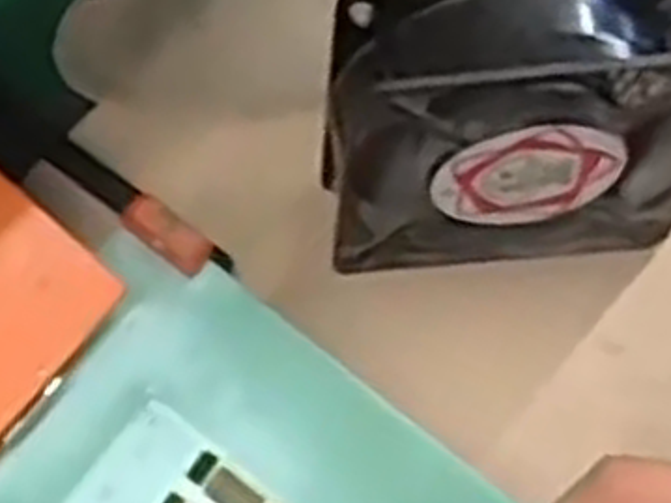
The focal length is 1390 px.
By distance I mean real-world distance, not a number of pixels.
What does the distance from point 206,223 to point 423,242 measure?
89mm

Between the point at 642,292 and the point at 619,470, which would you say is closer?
the point at 619,470

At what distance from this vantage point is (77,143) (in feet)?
1.697

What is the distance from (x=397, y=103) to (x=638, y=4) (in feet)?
0.283

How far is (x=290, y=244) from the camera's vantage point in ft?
1.772

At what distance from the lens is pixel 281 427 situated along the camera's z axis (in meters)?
0.446

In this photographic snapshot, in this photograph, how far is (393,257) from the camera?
500 millimetres

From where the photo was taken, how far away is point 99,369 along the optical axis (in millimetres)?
441

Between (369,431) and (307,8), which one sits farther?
(307,8)

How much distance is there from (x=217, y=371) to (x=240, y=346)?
0.035ft

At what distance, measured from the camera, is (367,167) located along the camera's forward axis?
0.475m

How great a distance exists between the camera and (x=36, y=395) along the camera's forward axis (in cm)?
41.6

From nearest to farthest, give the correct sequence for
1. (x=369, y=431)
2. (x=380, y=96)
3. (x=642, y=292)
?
(x=380, y=96), (x=369, y=431), (x=642, y=292)

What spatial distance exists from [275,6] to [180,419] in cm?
16.0

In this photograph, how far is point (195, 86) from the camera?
0.514m

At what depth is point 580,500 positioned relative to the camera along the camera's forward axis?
16.48 inches

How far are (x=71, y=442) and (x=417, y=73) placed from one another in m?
0.156

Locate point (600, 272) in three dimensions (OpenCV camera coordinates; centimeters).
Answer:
(9.7, 0.7, 52.7)

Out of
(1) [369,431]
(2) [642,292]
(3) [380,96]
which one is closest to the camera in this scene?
(3) [380,96]

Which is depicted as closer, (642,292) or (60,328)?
(60,328)

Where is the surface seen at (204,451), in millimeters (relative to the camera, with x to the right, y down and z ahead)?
(-41, 63, 440)

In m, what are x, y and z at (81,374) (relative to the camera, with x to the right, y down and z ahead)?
(-0.080, 0.039, 0.439)

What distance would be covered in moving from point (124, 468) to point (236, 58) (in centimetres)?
16.3
